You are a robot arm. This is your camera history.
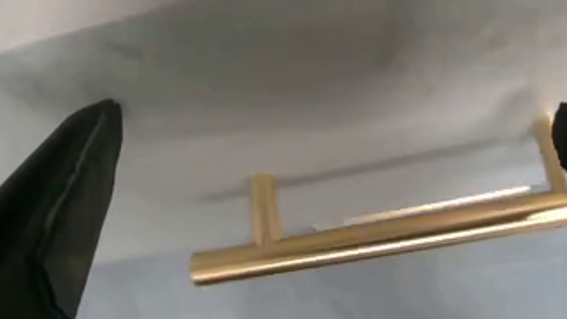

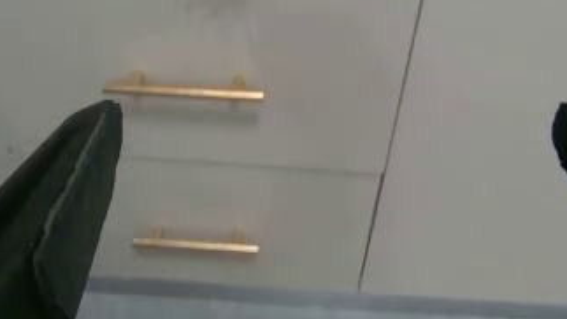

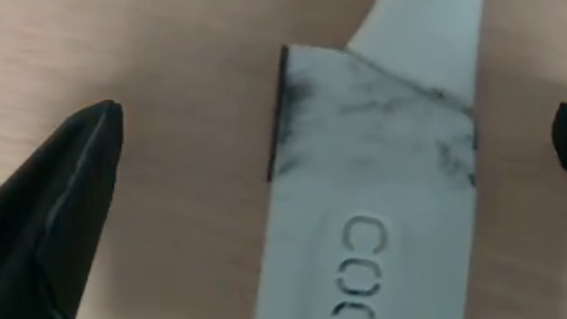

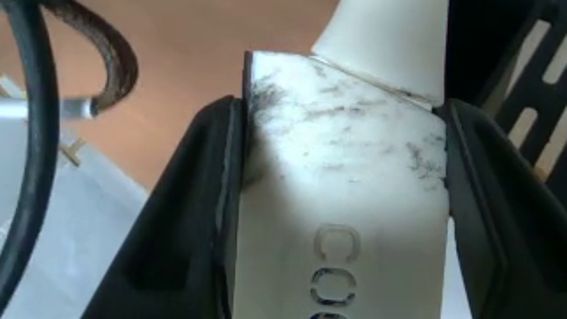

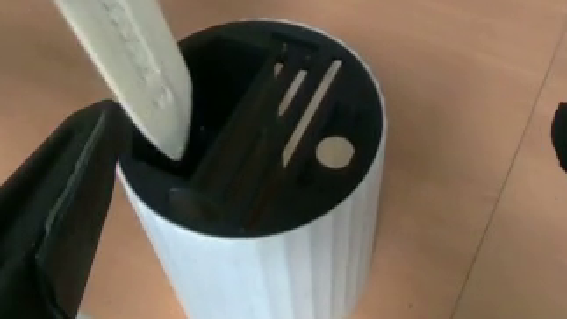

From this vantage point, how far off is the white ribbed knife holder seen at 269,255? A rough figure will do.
roughly 30 centimetres
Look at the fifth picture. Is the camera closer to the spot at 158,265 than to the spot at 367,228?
no
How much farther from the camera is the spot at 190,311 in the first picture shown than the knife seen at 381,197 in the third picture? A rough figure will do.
53 centimetres
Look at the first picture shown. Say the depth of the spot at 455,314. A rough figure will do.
roughly 56 centimetres
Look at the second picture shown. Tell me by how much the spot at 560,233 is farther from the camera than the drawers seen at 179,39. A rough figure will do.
roughly 20 centimetres
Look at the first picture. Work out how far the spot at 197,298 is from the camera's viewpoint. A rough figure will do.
roughly 64 centimetres
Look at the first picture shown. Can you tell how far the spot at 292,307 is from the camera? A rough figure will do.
roughly 60 centimetres
